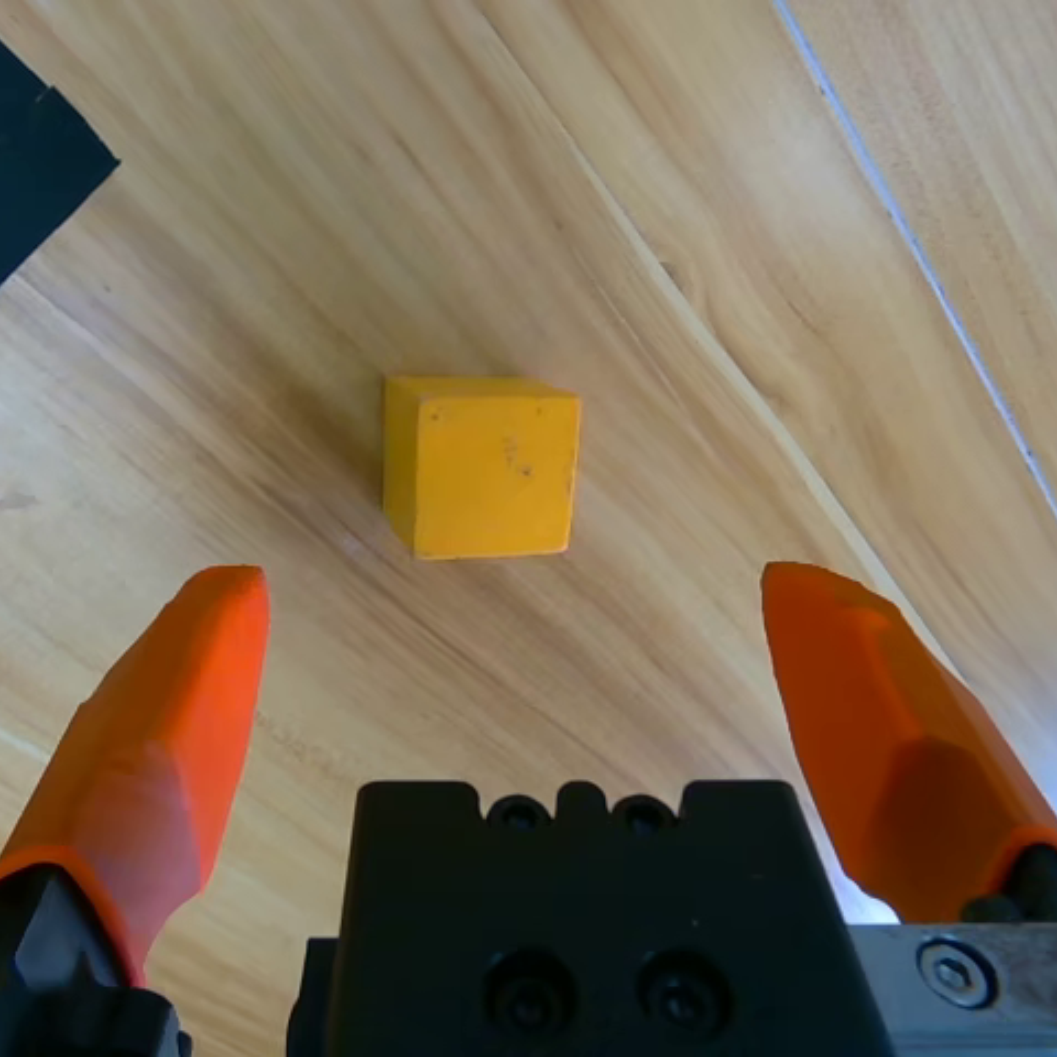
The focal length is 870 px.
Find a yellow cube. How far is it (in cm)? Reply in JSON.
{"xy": [483, 465], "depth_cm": 20.4}
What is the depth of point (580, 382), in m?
0.25
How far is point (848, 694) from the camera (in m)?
0.12
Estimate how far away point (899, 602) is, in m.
0.31
